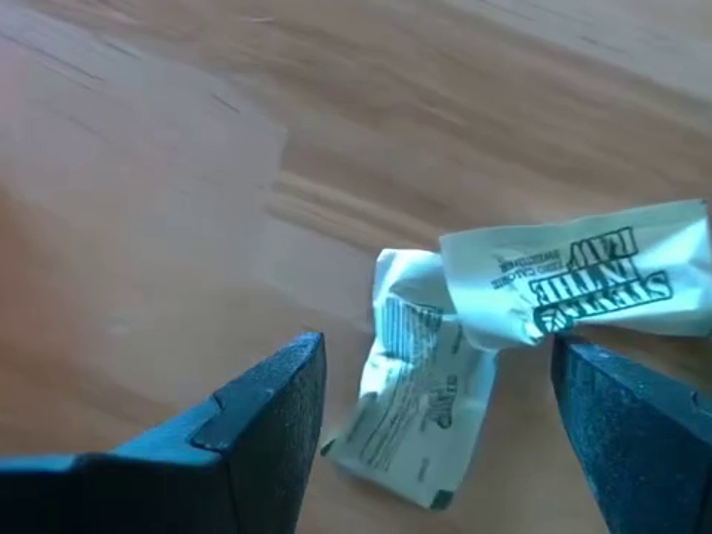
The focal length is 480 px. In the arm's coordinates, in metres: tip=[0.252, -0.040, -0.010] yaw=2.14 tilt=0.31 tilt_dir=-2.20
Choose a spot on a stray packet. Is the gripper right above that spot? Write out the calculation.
Stray packet: pixel (402, 444)
Where the gripper would land: (446, 350)
Offset right in the picture ≈ -0.010 m
Offset up in the picture ≈ -0.025 m
Picture right, in the arm's axes = (cos(yaw), sin(yaw)) = (cos(2.14), sin(2.14)) = (-0.539, 0.842)
Picture up, in the arm's axes = (-sin(yaw), cos(yaw)) = (-0.842, -0.539)
Move = offset right × picture right + offset up × picture up = -0.010 × (-0.539, 0.842) + (-0.025) × (-0.842, -0.539) = (0.026, 0.005) m
Target = tip + move = (0.252, -0.040) + (0.026, 0.005) = (0.278, -0.035) m
Length of the move = √(0.026² + 0.005²) = 0.026 m
Lined up (within 0.02 m)? 0.026 ≥ 0.02, so no
